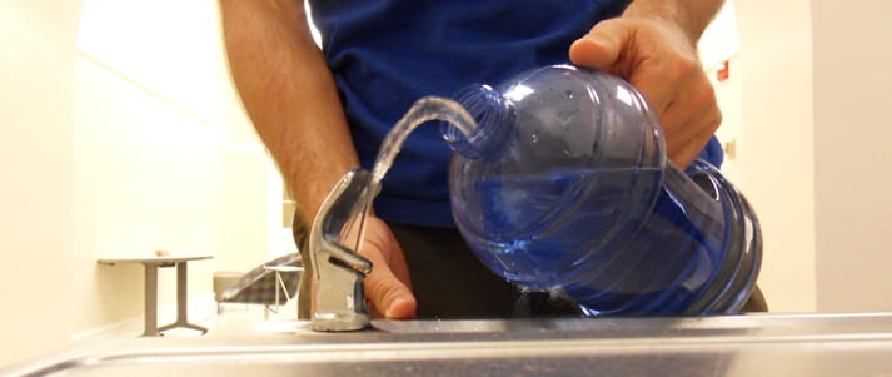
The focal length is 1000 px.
### Range to the chrome faucet at column 340, row 254? Give it in centimeters. A rough figure will do. Answer in a sentence.
The chrome faucet at column 340, row 254 appears at a camera distance of 58 centimetres.

### Range to the large plastic bottle at column 596, row 201? Give it in centimeters. A rough figure will do. Answer in a sentence.
The large plastic bottle at column 596, row 201 appears at a camera distance of 60 centimetres.

### Range to the bottle neck at column 486, row 122? Give it in centimeters. A rough figure will do. Answer in a sentence.
The bottle neck at column 486, row 122 appears at a camera distance of 61 centimetres.

### Can I get the width of the large plastic bottle at column 596, row 201? Give it in centimeters. A rough figure will do. Answer in a sentence.
The large plastic bottle at column 596, row 201 has a width of 13 centimetres.

### Judging by the image, how wide do you think the chrome faucet at column 340, row 254 is? Give it in centimeters. A rough figure will do. Answer in a sentence.
The chrome faucet at column 340, row 254 is roughly 4 centimetres across.

### Tell me if the bottle neck at column 486, row 122 is wider than 3 centimetres.
yep

### How long is the chrome faucet at column 340, row 254 from one end to the other? Give it in centimeters. A rough figure will do. Answer in a sentence.
The longest visible dimension of the chrome faucet at column 340, row 254 is 9 centimetres.

